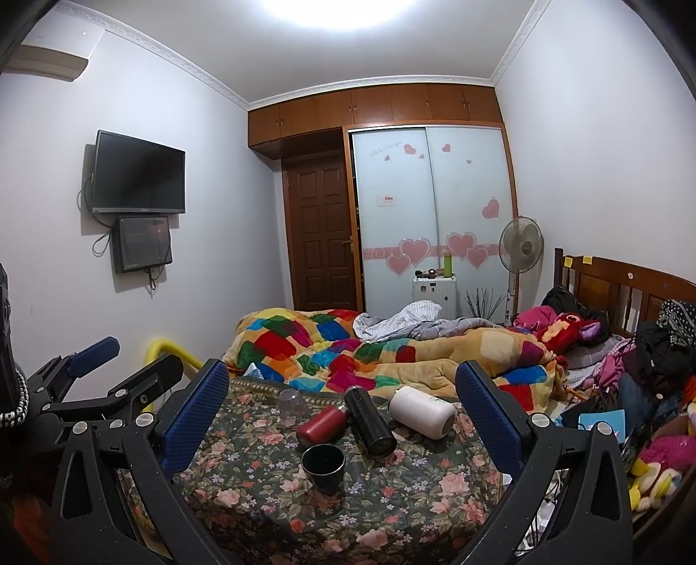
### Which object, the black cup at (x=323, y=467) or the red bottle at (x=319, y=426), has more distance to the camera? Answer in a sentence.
That would be the red bottle.

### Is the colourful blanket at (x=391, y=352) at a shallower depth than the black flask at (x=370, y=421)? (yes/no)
no

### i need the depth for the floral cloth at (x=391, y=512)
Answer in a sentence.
It's about 31.6 cm away.

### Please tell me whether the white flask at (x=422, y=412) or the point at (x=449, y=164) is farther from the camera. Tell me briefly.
The point at (x=449, y=164).

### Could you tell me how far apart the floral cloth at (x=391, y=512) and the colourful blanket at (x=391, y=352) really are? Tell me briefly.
Roughly 73.7 cm in a straight line.

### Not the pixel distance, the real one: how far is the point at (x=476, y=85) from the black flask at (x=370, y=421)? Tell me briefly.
approx 285.3 cm

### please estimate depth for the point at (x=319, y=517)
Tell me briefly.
About 32.0 cm.

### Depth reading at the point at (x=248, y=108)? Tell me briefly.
Estimated at 223.6 cm.

